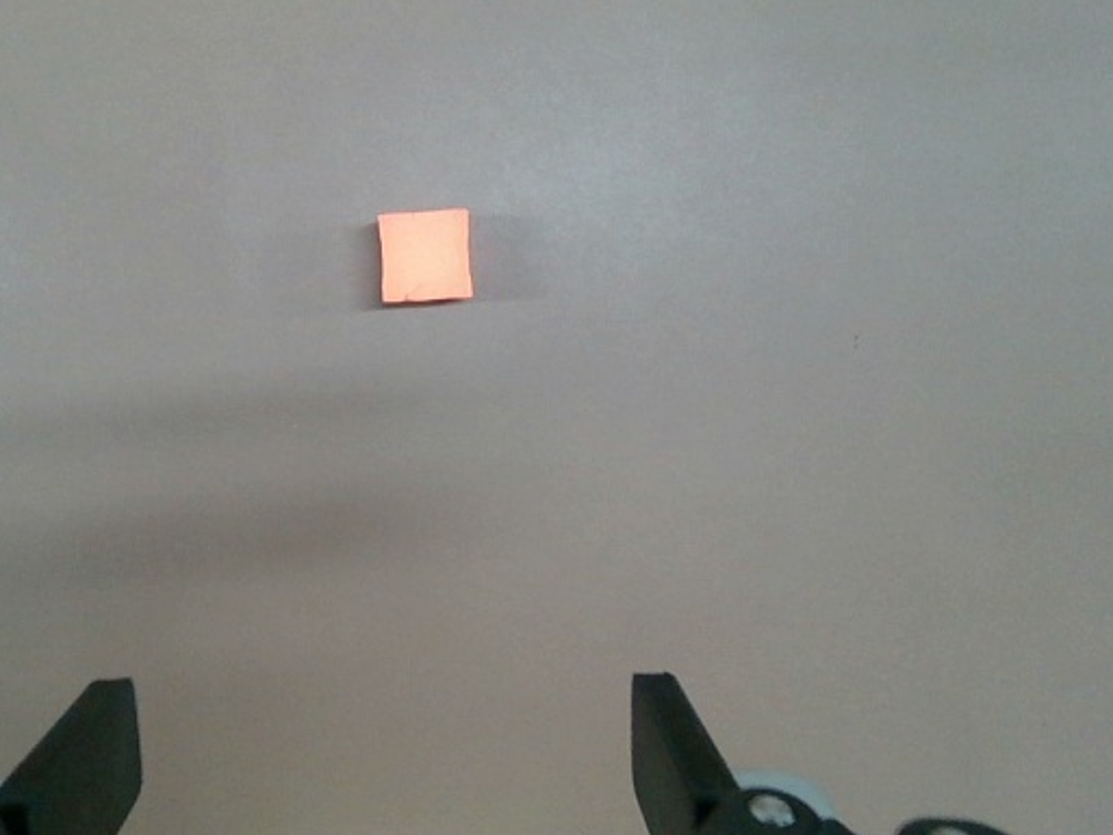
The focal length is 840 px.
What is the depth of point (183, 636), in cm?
65.7
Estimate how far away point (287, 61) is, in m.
0.603
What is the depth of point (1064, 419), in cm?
64.1
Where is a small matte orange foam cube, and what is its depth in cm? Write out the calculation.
Location: (424, 243)
Opposite edges: (422, 210), (428, 299)
Apparent size = √((428 − 422)² + (299 − 210)²) = 89 px
True size ≈ 6.4 cm
Depth = focal length × true size / apparent size = 840 × 6.4 / 89 = 60.4 cm
